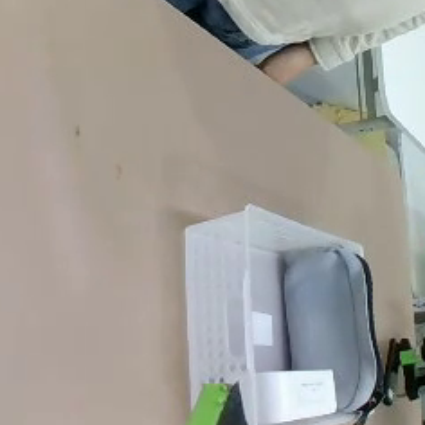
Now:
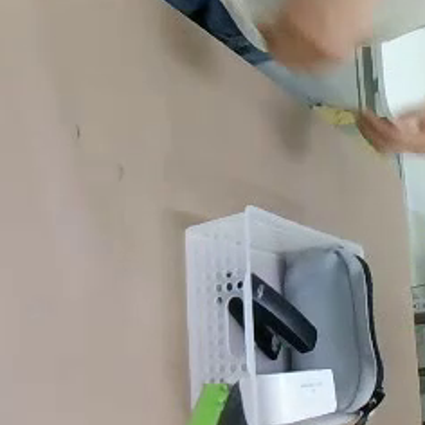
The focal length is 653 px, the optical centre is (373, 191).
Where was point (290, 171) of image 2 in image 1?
[290, 171]
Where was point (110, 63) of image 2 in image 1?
[109, 63]
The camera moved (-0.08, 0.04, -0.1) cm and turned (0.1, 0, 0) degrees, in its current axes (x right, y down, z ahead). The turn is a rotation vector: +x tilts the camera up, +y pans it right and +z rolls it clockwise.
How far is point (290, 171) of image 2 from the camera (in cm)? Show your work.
Same point in image 1: (290, 171)
Lens distortion: small
Without the rotation = (290, 171) rotated by (-0.1, 0, 0) degrees = (290, 172)
Shift in y = 172 - 171 = 1 px, too small to triangulate
Estimated depth ≈ 83.0 cm
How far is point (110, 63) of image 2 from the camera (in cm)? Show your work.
Same point in image 1: (109, 63)
Lens distortion: too large to triangulate
Estimated depth ≈ 52.3 cm
